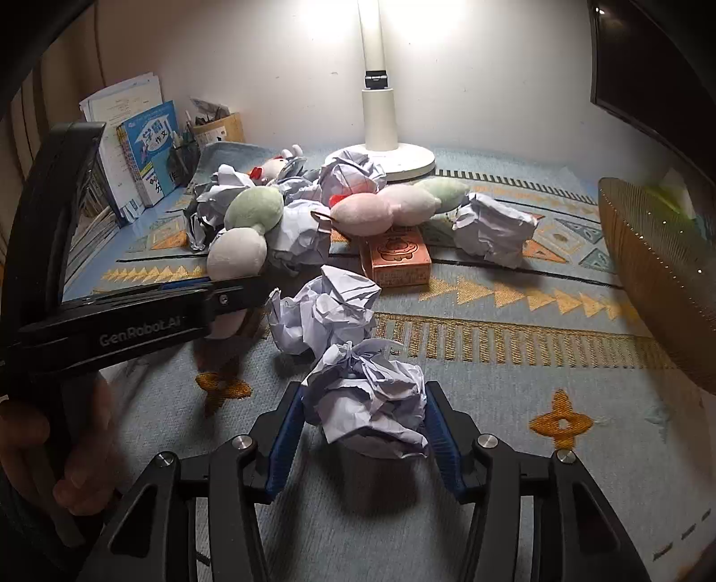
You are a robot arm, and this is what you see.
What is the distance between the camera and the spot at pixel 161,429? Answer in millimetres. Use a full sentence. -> In camera coordinates, the spot at pixel 161,429 has a depth of 131 millimetres.
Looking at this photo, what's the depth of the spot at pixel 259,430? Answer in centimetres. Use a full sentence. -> Measured from the camera, the spot at pixel 259,430 is 8 centimetres away.
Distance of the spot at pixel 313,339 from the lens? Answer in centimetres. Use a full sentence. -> The spot at pixel 313,339 is at a depth of 13 centimetres.
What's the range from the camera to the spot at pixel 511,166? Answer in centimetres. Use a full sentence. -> The spot at pixel 511,166 lies at roughly 35 centimetres from the camera.
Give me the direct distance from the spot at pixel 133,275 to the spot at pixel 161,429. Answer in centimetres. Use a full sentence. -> The Euclidean distance from the spot at pixel 133,275 to the spot at pixel 161,429 measures 23 centimetres.
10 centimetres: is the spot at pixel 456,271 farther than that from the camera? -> yep
